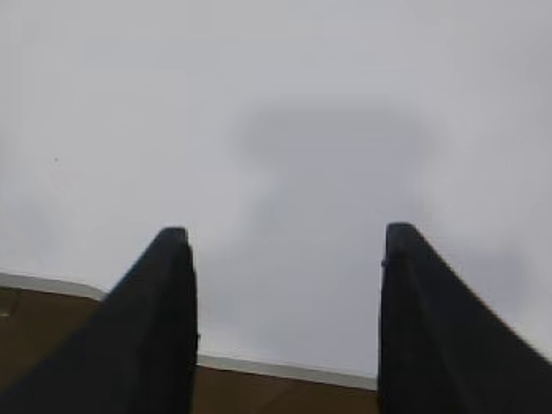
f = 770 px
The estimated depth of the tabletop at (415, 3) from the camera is 46.5 cm.
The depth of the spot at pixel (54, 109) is 42.1 cm.
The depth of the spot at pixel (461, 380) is 8.0 cm.
